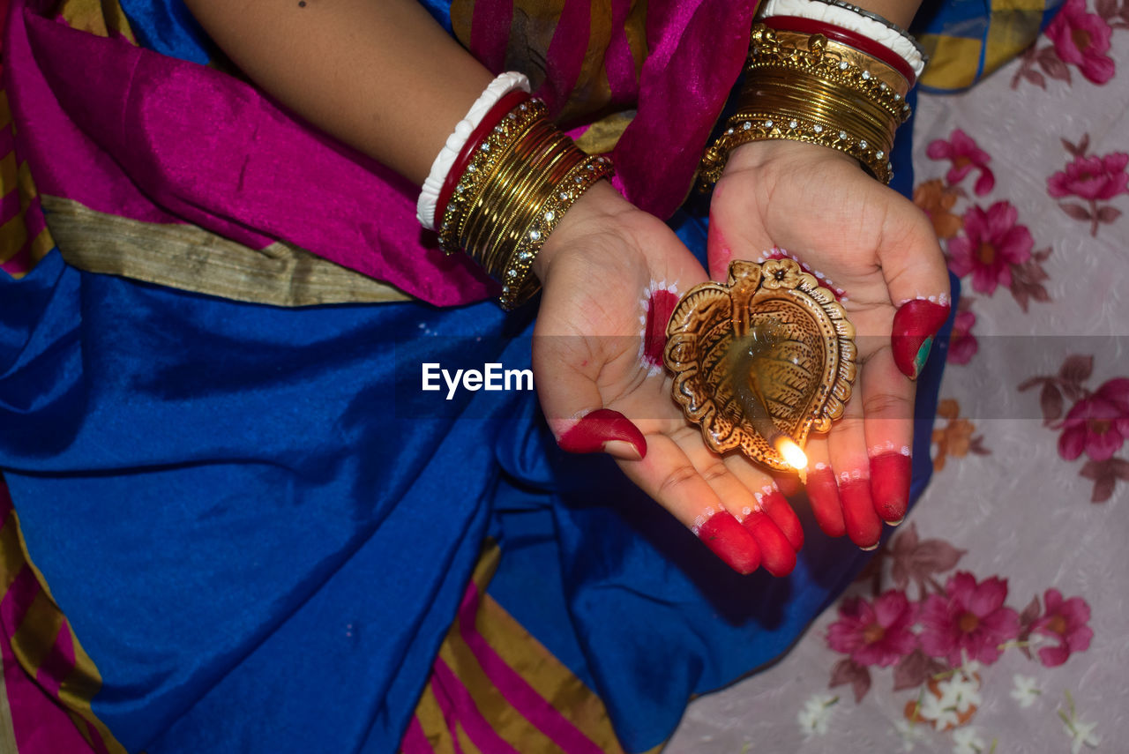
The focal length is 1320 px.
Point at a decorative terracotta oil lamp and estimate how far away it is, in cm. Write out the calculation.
Position in the image: (761, 360)
Edges: (750, 263), (777, 468)
Size in pixels = √((777 − 750)² + (468 − 263)²) = 207 px
Actual size ≈ 8.3 cm
Depth = focal length × actual size ÷ size in pixels = 1320 × 8.3 ÷ 207 = 52.9 cm
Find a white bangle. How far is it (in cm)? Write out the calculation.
Position in the image: (460, 141)
Edges: (415, 217), (509, 71)
Size in pixels = √((509 − 415)² + (217 − 71)²) = 174 px
Actual size ≈ 6.9 cm
Depth = focal length × actual size ÷ size in pixels = 1320 × 6.9 ÷ 174 = 52.3 cm
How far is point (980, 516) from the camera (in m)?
0.665
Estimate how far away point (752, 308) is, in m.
0.530
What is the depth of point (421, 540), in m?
0.556
